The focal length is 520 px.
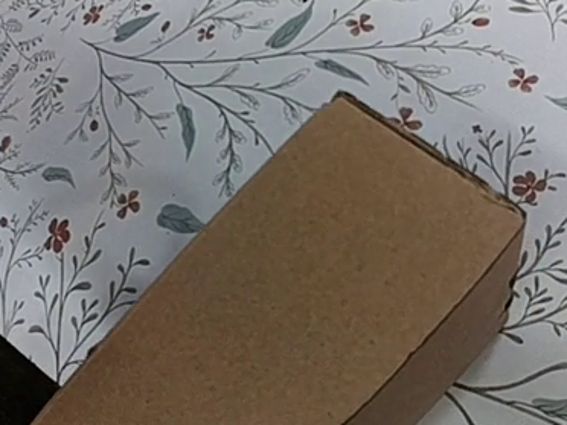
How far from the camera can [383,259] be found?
9.3cm

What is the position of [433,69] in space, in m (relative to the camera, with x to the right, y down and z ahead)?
(0.065, -0.063, 0.214)

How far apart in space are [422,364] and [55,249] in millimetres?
211

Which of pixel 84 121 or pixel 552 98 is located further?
pixel 84 121

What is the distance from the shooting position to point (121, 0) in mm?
321

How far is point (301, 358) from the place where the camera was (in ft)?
0.30

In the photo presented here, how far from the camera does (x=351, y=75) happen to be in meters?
0.23

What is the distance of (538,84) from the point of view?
19.4 cm

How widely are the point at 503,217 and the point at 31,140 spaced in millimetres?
286

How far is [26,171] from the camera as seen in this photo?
28.4cm

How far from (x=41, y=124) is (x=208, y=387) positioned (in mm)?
258

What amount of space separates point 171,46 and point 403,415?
23.4cm

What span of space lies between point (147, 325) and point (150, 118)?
178 millimetres

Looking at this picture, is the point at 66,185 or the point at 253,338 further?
the point at 66,185

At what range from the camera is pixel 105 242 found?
239mm

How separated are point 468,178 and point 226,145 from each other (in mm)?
156

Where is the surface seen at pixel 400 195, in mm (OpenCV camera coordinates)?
(22, -3, 97)

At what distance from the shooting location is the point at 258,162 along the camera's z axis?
226 millimetres

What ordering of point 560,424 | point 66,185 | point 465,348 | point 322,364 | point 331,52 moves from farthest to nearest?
point 66,185
point 331,52
point 560,424
point 465,348
point 322,364

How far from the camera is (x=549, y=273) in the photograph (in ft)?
0.54

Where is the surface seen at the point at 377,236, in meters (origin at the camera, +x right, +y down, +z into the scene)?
(0.017, 0.005, 0.095)

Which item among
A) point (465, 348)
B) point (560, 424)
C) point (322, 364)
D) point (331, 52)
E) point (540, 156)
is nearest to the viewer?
point (322, 364)

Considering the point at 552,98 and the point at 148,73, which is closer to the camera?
the point at 552,98
